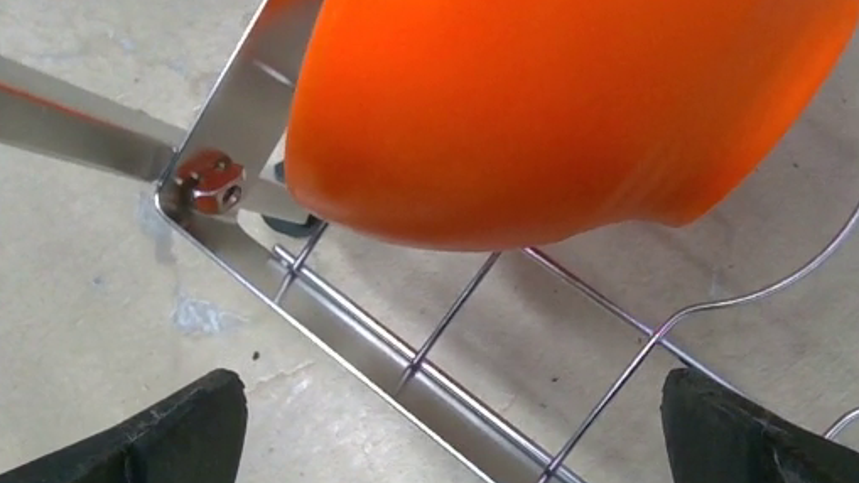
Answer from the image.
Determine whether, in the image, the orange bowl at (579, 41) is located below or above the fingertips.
above

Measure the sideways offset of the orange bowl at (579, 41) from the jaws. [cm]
1.5 centimeters right

